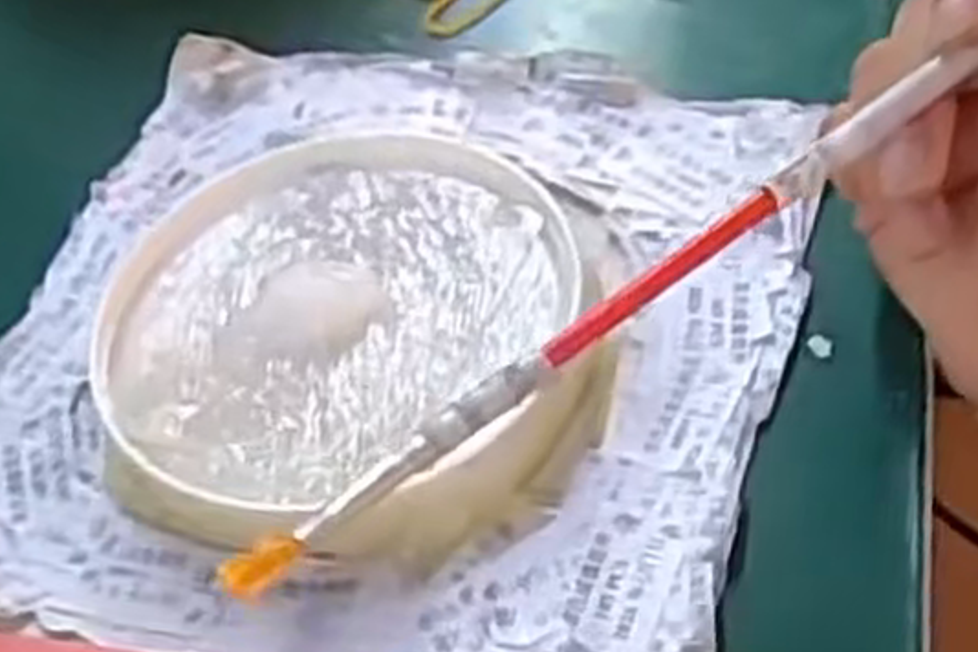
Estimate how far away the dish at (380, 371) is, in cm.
34.8
